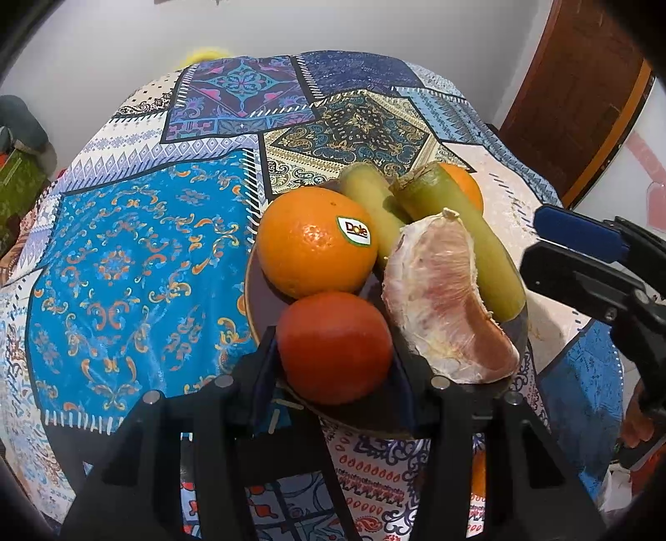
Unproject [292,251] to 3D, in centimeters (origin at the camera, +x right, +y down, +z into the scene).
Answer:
(-1.9, -0.8, 11.6)

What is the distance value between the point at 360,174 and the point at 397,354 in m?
0.12

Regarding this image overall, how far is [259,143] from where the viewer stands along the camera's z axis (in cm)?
25.4

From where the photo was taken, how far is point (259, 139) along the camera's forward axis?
0.26 metres

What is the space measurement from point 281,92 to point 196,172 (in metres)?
0.20

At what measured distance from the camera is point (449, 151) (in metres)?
0.28

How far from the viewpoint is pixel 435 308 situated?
0.360 feet

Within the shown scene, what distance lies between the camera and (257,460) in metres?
0.10

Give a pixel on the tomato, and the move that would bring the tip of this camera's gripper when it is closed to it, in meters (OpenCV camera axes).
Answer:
(334, 347), offset (0.000, -0.007, -0.043)

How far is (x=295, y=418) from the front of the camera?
0.380ft

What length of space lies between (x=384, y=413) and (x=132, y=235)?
0.22 metres

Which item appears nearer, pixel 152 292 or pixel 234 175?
pixel 152 292

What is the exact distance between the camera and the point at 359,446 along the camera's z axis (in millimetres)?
113

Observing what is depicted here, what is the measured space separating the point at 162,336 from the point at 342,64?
47.5 centimetres

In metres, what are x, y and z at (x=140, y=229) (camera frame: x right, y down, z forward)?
(-0.158, -0.031, 0.163)

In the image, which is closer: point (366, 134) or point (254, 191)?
point (254, 191)

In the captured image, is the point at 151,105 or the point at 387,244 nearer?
the point at 387,244

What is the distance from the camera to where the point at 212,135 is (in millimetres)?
246
